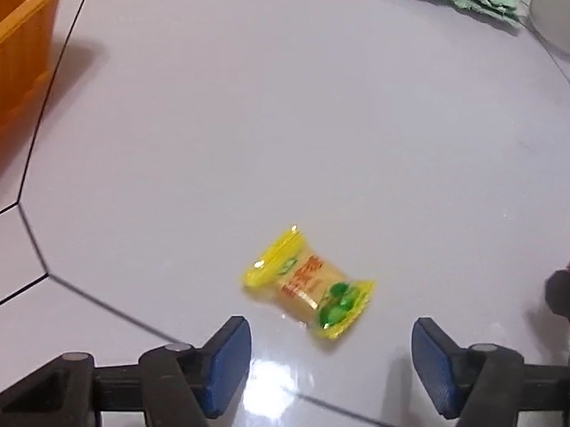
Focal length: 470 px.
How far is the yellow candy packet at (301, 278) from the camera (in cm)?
18.7
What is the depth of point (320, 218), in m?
0.213
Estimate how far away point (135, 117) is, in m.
0.228
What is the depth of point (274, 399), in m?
0.164
